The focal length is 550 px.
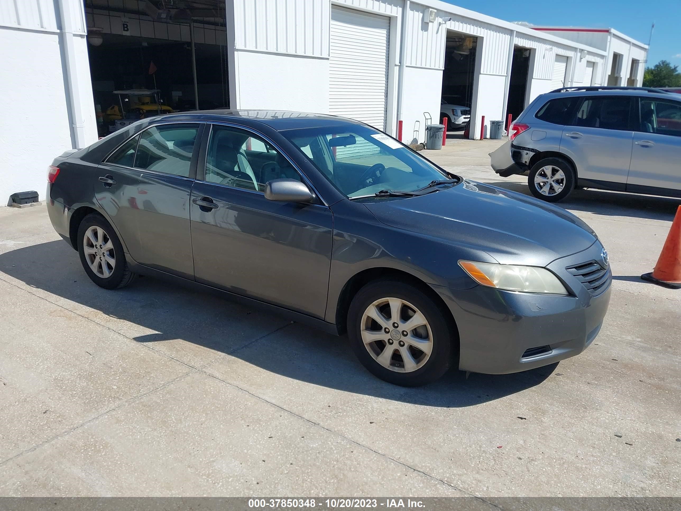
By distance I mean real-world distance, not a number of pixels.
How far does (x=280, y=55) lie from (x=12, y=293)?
333 inches

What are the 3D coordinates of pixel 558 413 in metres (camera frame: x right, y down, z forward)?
(1.30, 0.94, 3.27)

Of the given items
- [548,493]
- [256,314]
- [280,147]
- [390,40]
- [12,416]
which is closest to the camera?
[548,493]

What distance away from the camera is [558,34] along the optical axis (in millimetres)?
35594

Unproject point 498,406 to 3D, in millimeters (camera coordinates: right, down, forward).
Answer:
(958, 920, 3336)

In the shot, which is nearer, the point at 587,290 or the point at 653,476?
the point at 653,476

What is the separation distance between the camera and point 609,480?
8.87ft

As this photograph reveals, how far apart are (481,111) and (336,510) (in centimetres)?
2211

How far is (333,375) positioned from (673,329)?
293cm

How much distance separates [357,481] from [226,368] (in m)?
1.41

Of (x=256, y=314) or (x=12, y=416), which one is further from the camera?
(x=256, y=314)

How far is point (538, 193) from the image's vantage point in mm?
9555

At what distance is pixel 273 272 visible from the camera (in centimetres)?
383

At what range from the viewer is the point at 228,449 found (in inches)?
114

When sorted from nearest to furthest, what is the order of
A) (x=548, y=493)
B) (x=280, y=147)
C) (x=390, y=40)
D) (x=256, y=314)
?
(x=548, y=493) → (x=280, y=147) → (x=256, y=314) → (x=390, y=40)

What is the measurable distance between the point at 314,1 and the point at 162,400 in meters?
11.3

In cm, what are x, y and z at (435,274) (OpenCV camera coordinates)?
(55, 11, 317)

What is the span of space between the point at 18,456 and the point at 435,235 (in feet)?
8.36

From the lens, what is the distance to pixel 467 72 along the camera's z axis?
3397 centimetres

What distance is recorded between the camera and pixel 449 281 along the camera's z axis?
3137 mm

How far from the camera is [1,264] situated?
5836 millimetres

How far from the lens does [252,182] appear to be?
157 inches

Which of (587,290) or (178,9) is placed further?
(178,9)
